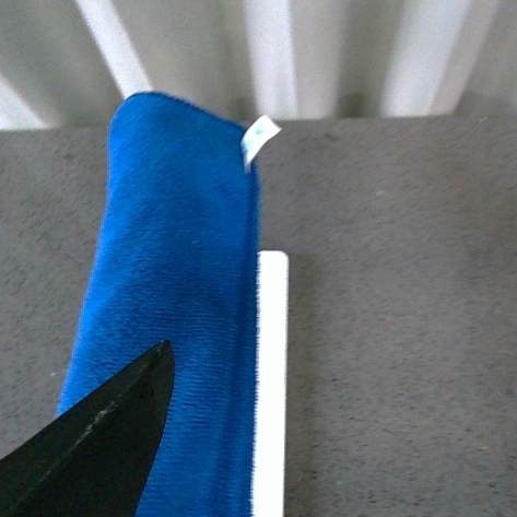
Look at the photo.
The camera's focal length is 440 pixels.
**Question:** Where does the towel at (176, 284) sit, left or right, with respect to the gripper?
**Answer:** Left.

**Question:** Checking: how far is the towel at (176, 284) from my camera right now? Answer in cm.
**Answer:** 23.2 cm.

